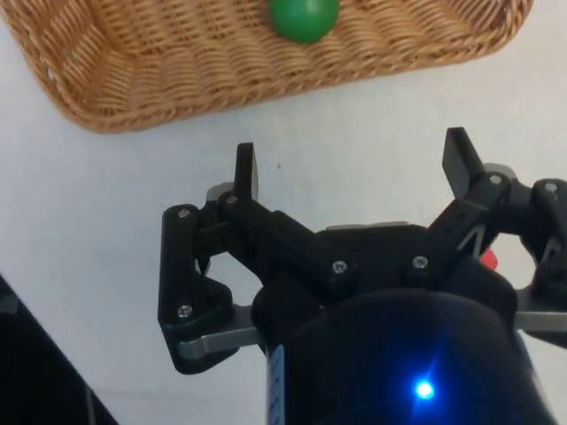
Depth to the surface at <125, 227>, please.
48.9 cm.
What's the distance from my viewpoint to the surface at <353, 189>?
46.7 cm.
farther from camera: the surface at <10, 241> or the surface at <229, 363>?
The surface at <229, 363>.
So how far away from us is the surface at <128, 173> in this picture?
45.5 cm.
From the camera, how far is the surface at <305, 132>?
43.3 cm.
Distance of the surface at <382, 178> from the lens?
46.1 cm.
